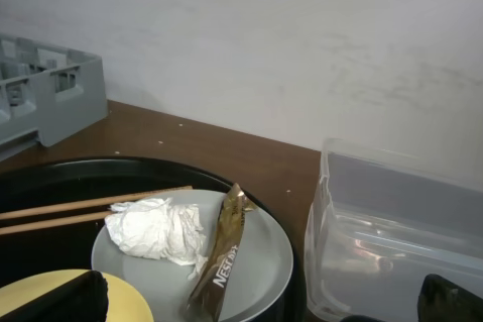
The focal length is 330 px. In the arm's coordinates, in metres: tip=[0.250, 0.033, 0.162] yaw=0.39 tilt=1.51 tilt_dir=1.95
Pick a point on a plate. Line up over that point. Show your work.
Plate: pixel (262, 267)
Going straight down, the gripper lands: below the image
Offset right in the image ≈ 0.029 m
Offset up in the image ≈ 0.174 m
Image right, in the arm's axes = (cos(yaw), sin(yaw)) = (cos(0.39), sin(0.39)) = (0.925, 0.380)
Image up, in the arm's axes = (-sin(yaw), cos(yaw)) = (-0.380, 0.925)
Move = offset right × image right + offset up × image up = 0.029 × (0.925, 0.380) + 0.174 × (-0.380, 0.925) = (-0.039, 0.172) m
New position = tip + move = (0.250, 0.033) + (-0.039, 0.172) = (0.211, 0.205) m
Distance to move = √((-0.039)² + 0.172²) = 0.176 m
Lined up to begin with (within 0.02 m)? 0.176 ≥ 0.02, so no
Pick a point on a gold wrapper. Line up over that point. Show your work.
Gold wrapper: pixel (205, 301)
Going straight down, the gripper lands: below the image
Offset right in the image ≈ -0.021 m
Offset up in the image ≈ 0.121 m
Image right, in the arm's axes = (cos(yaw), sin(yaw)) = (cos(0.39), sin(0.39)) = (0.925, 0.380)
Image up, in the arm's axes = (-sin(yaw), cos(yaw)) = (-0.380, 0.925)
Move = offset right × image right + offset up × image up = -0.021 × (0.925, 0.380) + 0.121 × (-0.380, 0.925) = (-0.065, 0.104) m
New position = tip + move = (0.250, 0.033) + (-0.065, 0.104) = (0.185, 0.137) m
Distance to move = √((-0.065)² + 0.104²) = 0.123 m
Lined up to begin with (within 0.02 m)? 0.123 ≥ 0.02, so no
